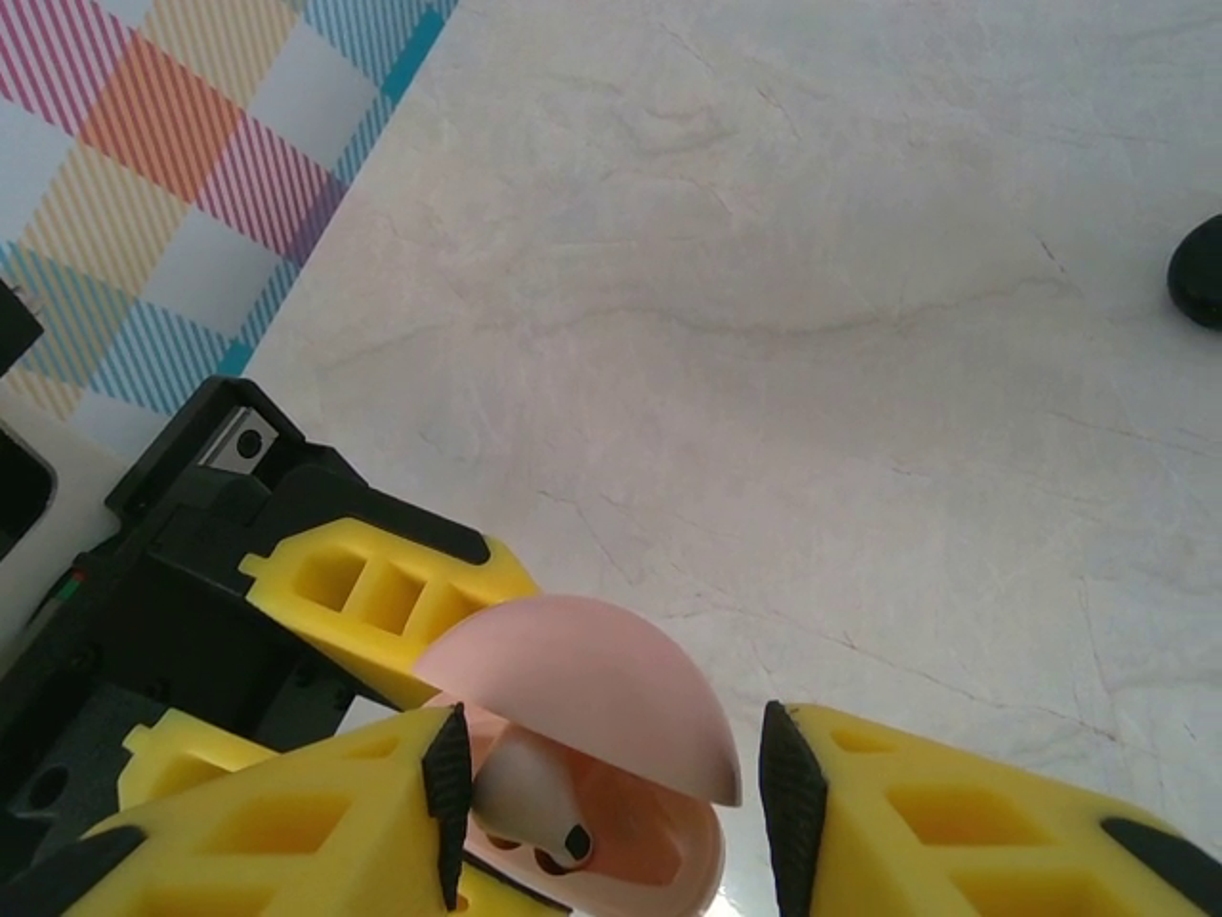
Q1. I'm about to grab the pale earbud located at (524, 803). How wide is it? (in mm)
A1. approx. 16 mm

Q2. What's the depth of the charging case located at (575, 669) in this frame? (in mm)
A2. approx. 92 mm

Q3. I'm wondering how far the charging case located at (575, 669) is from the pale earbud located at (524, 803). (in mm)
A3. approx. 17 mm

